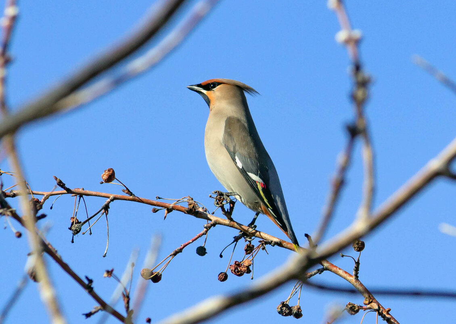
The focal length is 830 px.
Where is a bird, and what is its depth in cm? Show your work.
Location: (241, 152)
Edges: (209, 80), (296, 251)
Span in pixels = √((296 - 209)² + (251 - 80)²) = 192 px
Physical span ≈ 17.3 cm
Depth = focal length × physical span / span in pixels = 830 × 17.3 / 192 = 74.8 cm
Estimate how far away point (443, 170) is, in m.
0.327
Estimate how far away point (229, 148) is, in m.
0.746
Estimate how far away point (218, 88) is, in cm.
84.2
